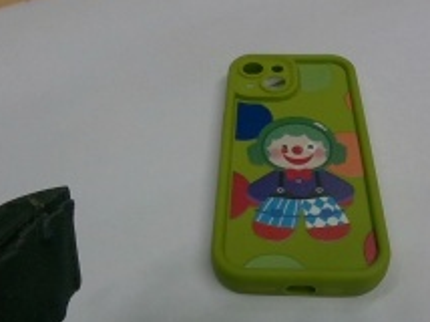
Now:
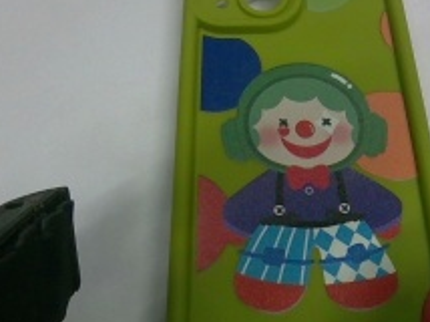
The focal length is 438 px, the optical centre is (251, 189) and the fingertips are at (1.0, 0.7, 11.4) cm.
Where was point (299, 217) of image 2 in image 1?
[292, 194]
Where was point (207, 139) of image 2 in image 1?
[239, 154]
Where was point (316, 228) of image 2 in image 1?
[302, 199]
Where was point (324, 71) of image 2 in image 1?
[310, 121]
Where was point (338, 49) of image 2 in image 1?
[319, 110]
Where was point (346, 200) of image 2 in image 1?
[321, 185]
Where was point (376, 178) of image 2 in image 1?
[339, 175]
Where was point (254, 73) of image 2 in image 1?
[267, 121]
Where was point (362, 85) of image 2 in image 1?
[333, 128]
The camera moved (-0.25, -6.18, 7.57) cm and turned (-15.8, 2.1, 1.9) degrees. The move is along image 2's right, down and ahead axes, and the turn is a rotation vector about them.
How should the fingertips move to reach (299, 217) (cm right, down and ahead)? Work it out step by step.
Match in image 1: (292, 194)
Lens distortion: small
Corrected for the turn = (292, 194) rotated by (15.8, -2.1, -1.9) degrees = (275, 69)
Parallax in y = 69 - 217 = -148 px
Pixels from centre = 69 - 189 = -120 px
Depth = (focal length * move down - pixels from centre * move ahead) / parallax = (438 * (-6.18) - (-120) * 7.57) / (-148) = (-2706.84 - (-908.4)) / (-148) = -1798.44 / (-148) = 12.2 cm
Right of the camera = (x - centre x) * depth / focal length = (299 - 251) * 12.2 / 438 = 1.3 cm
Down from the camera = (y - centre y) * depth / focal length = (217 - 189) * 12.2 / 438 = 0.8 cm
From the fingertips = (right, down, depth) - fingertips = (1.3, 0.8, 12.2) - (1.0, 0.7, 11.4) = (0.3, 0.1, 0.8) cm
Between the fingers? maybe
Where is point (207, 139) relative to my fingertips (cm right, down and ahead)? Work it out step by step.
Match in image 1: (239, 154)
Lens distortion: small
Corrected for the turn = (239, 154) rotated by (15.8, -2.1, -1.9) degrees = (218, 27)
Parallax in y = 27 - 139 = -112 px
Pixels from centre = 27 - 189 = -162 px
Depth = (focal length * move down - pixels from centre * move ahead) / parallax = (438 * (-6.18) - (-162) * 7.57) / (-112) = (-2706.84 - (-1226.34)) / (-112) = -1480.5 / (-112) = 13.2 cm
Right of the camera = (x - centre x) * depth / focal length = (207 - 251) * 13.2 / 438 = -1.3 cm
Down from the camera = (y - centre y) * depth / focal length = (139 - 189) * 13.2 / 438 = -1.5 cm
From the fingertips = (right, down, depth) - fingertips = (-1.3, -1.5, 13.2) - (1.0, 0.7, 11.4) = (-2.3, -2.2, 1.8) cm
Between the fingers? no
